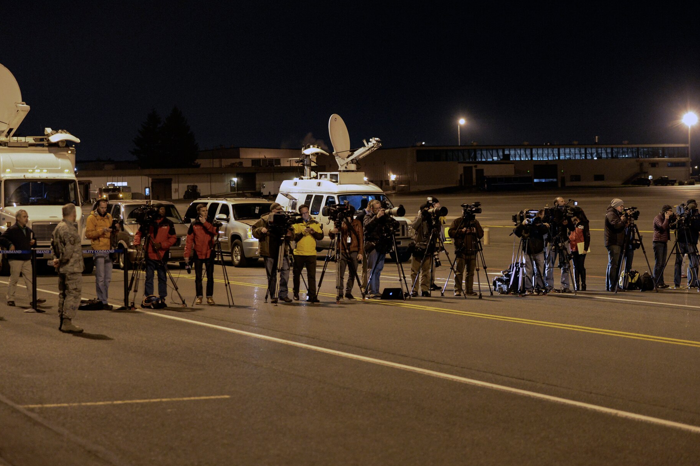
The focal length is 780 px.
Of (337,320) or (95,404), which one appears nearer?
(95,404)

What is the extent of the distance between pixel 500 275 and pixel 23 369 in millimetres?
12851

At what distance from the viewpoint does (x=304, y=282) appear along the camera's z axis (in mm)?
14549

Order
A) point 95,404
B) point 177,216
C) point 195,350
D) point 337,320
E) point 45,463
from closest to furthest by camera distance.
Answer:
point 45,463
point 95,404
point 195,350
point 337,320
point 177,216

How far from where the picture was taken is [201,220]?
1409cm

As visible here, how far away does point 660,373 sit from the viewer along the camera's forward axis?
8.18 metres

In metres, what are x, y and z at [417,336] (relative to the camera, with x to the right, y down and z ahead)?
(0.91, 1.39, 10.52)

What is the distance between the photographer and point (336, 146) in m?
28.5

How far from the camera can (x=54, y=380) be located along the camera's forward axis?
7.92m

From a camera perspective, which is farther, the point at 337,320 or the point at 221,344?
the point at 337,320

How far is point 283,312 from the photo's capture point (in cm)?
1298

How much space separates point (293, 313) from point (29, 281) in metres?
5.25

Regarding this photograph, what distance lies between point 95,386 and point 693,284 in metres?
13.3

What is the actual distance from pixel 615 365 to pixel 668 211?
8.73m

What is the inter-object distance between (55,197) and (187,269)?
8.70 meters

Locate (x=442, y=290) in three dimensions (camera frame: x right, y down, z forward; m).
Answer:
(1.83, 1.15, 15.56)

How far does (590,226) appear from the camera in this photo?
1372 inches

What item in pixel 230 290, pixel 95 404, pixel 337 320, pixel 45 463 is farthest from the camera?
pixel 230 290

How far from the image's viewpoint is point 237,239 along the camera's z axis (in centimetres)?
2201

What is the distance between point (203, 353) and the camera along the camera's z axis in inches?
371

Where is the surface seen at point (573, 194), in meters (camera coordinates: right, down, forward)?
(20.21, -3.45, 70.74)

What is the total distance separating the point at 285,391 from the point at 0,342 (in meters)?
4.82
